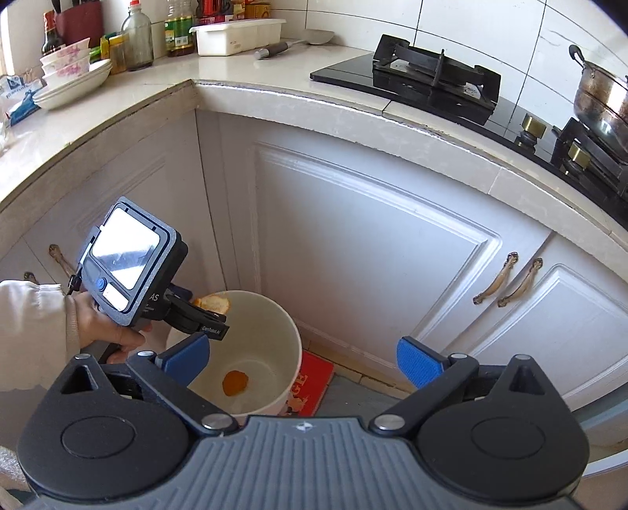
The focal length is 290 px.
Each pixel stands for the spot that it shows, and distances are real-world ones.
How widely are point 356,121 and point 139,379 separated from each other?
1.144 feet

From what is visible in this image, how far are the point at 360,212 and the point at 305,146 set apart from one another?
14.3 centimetres

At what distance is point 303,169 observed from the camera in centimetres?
46.7

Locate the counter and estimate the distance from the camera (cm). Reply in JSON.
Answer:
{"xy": [118, 109], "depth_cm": 28.6}

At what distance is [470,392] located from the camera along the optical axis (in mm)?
79

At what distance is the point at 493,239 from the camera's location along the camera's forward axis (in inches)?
15.03

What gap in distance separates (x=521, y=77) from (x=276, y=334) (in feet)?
3.036

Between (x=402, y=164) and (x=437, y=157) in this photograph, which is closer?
(x=437, y=157)

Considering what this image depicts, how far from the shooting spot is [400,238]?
47.4cm

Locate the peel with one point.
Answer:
(214, 302)

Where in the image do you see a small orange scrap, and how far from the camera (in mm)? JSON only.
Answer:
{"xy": [236, 384], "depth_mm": 671}

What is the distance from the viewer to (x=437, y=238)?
0.439 meters

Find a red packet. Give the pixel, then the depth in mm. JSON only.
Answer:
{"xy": [314, 388], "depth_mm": 735}

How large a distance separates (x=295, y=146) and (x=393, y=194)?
0.173m

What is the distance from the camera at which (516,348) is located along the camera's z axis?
0.523 m

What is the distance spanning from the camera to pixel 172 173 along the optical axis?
0.503 metres

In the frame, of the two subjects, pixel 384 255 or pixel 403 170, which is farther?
pixel 384 255

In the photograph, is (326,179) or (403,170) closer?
(403,170)

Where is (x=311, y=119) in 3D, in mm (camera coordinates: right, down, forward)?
(8, -196, 346)

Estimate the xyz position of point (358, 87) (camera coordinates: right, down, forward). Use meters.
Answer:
(0.073, -0.249, 0.338)

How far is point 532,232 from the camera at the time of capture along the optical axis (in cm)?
33.2
